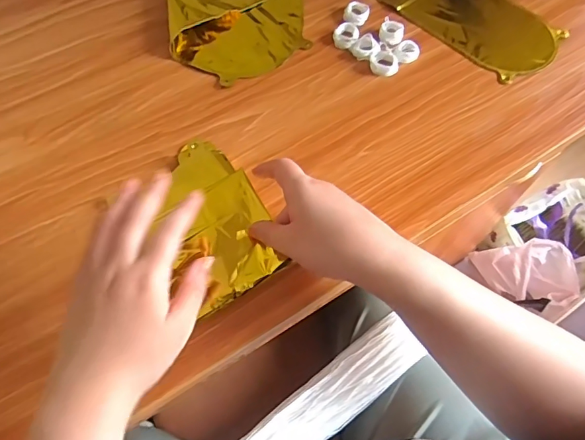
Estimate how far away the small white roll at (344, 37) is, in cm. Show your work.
Edge pixels: (346, 22), (346, 49)
Physical size ≈ 3.2 cm
Size in the image = 49 - 22 = 27 px
Focal length ≈ 450 px
Depth = focal length · physical size / size in the image = 450 · 3.2 / 27 = 53.3 cm
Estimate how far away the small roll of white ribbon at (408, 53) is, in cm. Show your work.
Edge pixels: (396, 58), (418, 45)
Physical size ≈ 2.8 cm
Size in the image = √((418 - 396)² + (58 - 45)²) = 26 px
Depth = focal length · physical size / size in the image = 450 · 2.8 / 26 = 48.5 cm
